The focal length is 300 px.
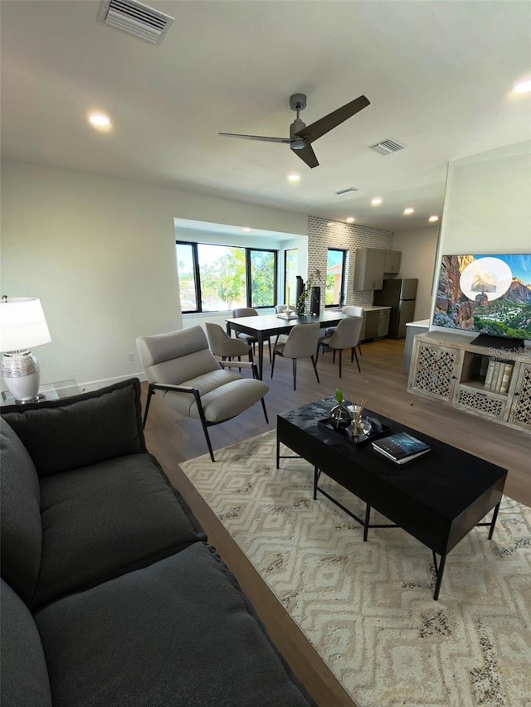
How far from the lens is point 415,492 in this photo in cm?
135

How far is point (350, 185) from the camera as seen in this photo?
12.7ft

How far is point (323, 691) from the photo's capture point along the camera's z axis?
106 centimetres

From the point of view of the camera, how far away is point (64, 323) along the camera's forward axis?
3.48m

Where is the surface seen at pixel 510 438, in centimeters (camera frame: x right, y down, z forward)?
(222, 77, 267)

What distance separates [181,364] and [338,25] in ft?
8.25

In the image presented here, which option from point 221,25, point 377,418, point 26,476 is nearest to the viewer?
point 26,476

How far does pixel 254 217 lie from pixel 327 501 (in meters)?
4.41

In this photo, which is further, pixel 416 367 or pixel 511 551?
pixel 416 367

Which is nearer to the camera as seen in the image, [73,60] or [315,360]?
[73,60]

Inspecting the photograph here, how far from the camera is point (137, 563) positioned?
1.06m

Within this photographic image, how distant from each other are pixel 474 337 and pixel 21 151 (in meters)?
4.90

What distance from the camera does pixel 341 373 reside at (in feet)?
14.5

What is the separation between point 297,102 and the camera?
1.99 metres

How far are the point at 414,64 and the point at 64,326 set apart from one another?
3933mm

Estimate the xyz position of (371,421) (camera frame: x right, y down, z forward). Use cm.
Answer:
(68, 44, 190)

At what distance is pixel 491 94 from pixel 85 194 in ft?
12.5

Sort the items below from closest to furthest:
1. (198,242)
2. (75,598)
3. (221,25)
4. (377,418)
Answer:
(75,598), (221,25), (377,418), (198,242)

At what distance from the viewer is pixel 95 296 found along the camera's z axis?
3.62m

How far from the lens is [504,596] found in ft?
4.48

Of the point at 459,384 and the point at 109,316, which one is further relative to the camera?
the point at 109,316

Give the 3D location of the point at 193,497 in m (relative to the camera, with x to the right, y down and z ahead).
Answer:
(-0.48, 0.97, 1.98)

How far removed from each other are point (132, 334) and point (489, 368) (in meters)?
4.19
